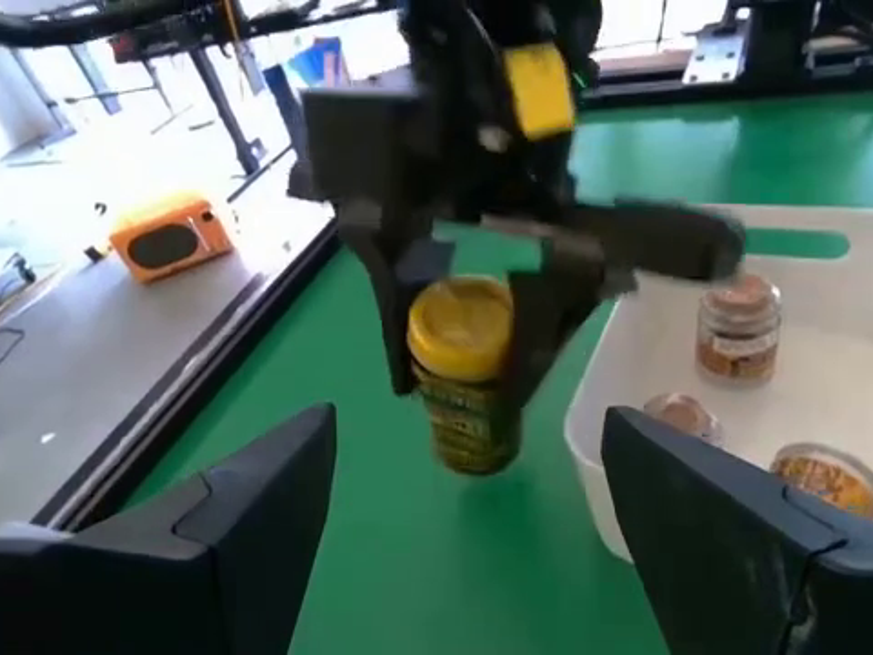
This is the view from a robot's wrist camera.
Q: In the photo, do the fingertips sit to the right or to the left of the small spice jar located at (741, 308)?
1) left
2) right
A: 1) left
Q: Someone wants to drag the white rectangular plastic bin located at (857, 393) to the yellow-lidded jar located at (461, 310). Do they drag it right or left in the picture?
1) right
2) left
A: 2) left
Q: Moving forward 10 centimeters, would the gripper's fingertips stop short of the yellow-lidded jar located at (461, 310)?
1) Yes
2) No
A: 1) Yes
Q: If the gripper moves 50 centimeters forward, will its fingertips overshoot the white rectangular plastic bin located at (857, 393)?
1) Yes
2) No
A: 1) Yes
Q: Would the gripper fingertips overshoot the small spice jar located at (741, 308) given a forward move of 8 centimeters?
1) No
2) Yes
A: 1) No
